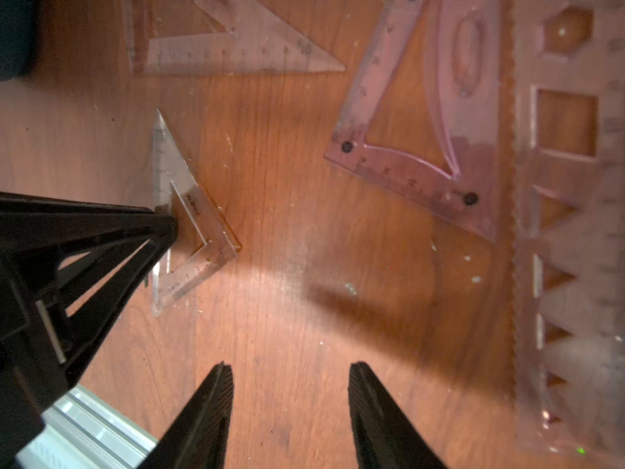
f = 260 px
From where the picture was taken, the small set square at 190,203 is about 13.8 centimetres away.
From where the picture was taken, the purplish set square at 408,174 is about 10.1 centimetres away.
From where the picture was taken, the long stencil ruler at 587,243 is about 8.9 centimetres away.
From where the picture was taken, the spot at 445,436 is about 11.7 centimetres away.
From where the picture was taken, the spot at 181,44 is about 12.1 centimetres away.
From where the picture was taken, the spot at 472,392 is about 10.9 centimetres away.
